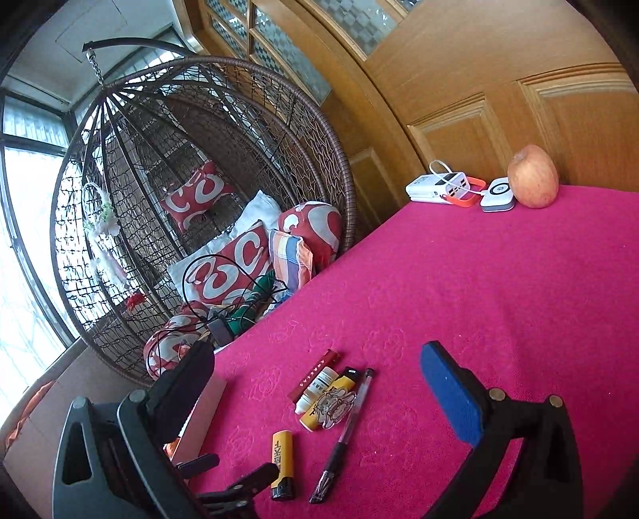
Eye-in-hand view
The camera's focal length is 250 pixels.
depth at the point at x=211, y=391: 333 mm
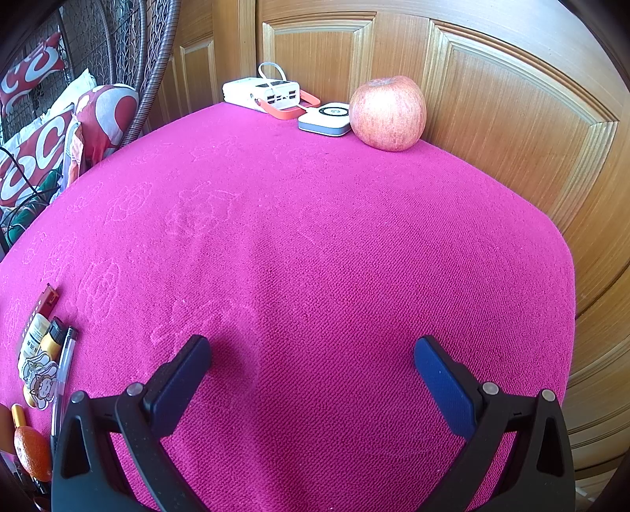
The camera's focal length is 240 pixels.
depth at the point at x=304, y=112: 285 mm
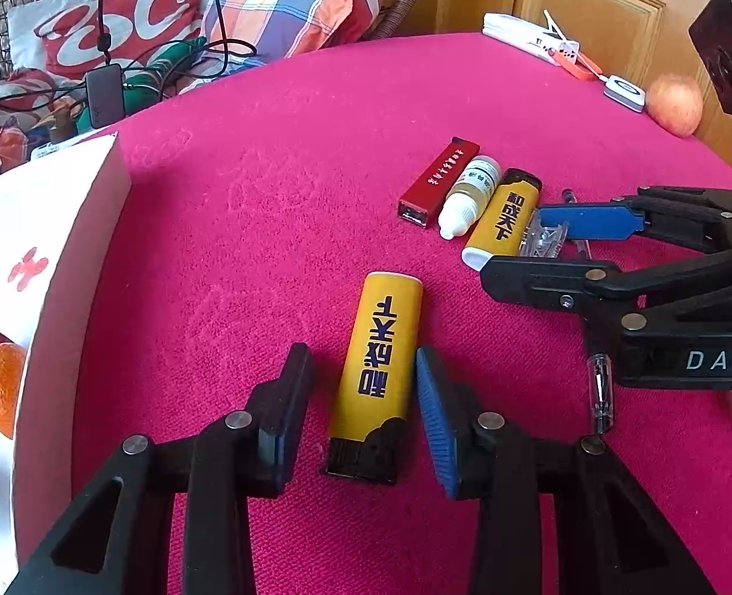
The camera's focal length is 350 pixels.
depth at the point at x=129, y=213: 172 mm
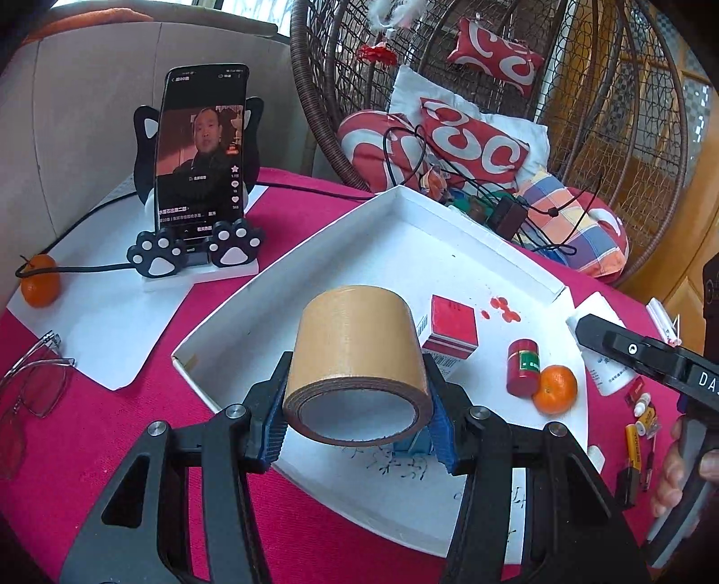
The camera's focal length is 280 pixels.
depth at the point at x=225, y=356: 150 mm
